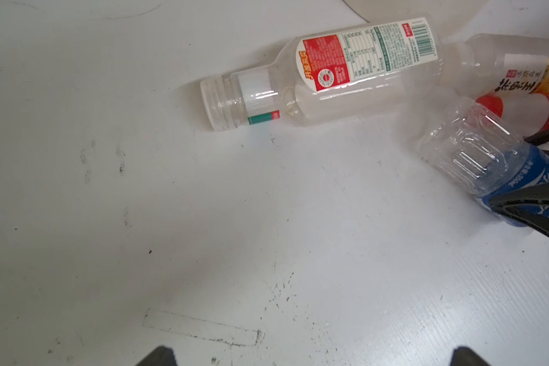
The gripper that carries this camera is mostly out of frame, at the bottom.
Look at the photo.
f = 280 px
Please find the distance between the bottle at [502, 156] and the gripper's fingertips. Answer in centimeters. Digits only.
25.6
